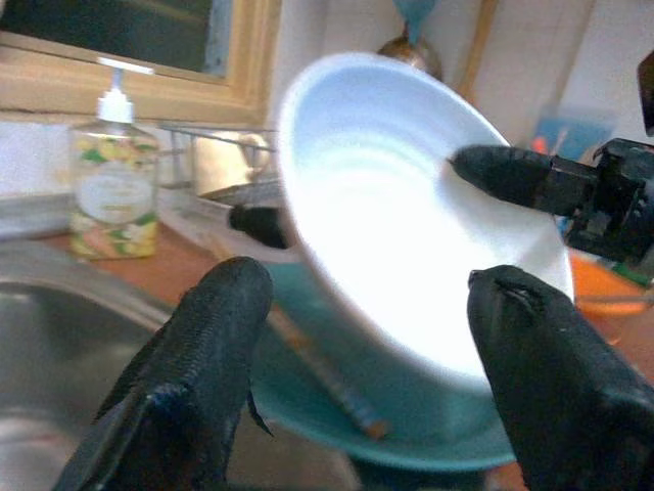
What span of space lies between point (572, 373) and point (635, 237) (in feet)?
0.524

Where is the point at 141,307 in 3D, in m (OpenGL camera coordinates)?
(-0.152, -0.047, -0.331)

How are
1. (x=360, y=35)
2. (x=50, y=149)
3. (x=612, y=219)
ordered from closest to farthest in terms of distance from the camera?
(x=612, y=219)
(x=50, y=149)
(x=360, y=35)

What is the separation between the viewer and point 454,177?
0.231 m

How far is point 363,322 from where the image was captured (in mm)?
134

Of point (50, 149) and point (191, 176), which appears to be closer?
point (50, 149)

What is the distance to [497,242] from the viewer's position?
0.745 feet

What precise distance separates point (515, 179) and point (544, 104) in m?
0.582

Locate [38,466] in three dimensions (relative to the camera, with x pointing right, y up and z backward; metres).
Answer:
(-0.244, -0.182, -0.345)

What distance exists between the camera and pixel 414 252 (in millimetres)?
216

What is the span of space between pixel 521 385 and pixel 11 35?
1.867 ft

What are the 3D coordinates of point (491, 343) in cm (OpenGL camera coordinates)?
(3.3, -2.0, -8.6)

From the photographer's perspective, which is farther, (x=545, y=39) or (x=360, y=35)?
(x=360, y=35)

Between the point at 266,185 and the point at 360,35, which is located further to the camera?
the point at 360,35

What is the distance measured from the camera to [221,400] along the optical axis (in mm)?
68

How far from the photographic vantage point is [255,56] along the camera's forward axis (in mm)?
702

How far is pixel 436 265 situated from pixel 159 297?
0.822 ft

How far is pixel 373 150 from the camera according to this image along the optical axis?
0.219 m

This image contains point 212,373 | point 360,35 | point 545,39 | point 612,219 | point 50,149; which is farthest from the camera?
point 360,35

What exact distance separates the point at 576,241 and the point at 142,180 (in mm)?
364

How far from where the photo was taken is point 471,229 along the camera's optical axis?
0.231 m

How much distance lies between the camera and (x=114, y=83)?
0.374m

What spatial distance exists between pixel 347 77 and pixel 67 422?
1.229ft
